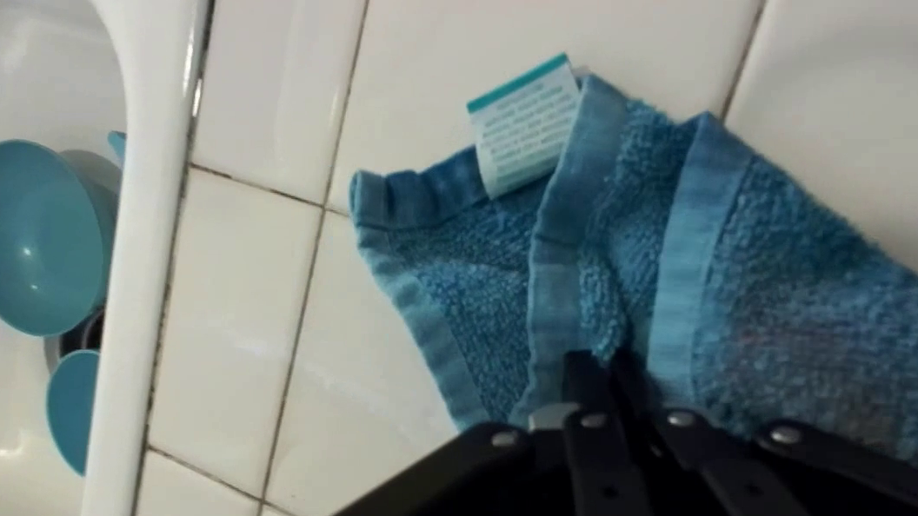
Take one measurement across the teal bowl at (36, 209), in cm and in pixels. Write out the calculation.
Real size ≈ 14.3 cm
Opposite edges: (23, 332), (45, 146)
Size in pixels = √((45 - 23)² + (332 - 146)²) = 187 px
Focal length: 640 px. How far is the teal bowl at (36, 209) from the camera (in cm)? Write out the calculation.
Depth = focal length · real size / size in pixels = 640 · 14.3 / 187 = 48.9 cm
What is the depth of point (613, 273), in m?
0.167
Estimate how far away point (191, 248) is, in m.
0.231
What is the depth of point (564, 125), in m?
0.169
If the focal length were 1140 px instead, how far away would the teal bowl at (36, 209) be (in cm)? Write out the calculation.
Depth = focal length · real size / size in pixels = 1140 · 14.3 / 187 = 87.2 cm
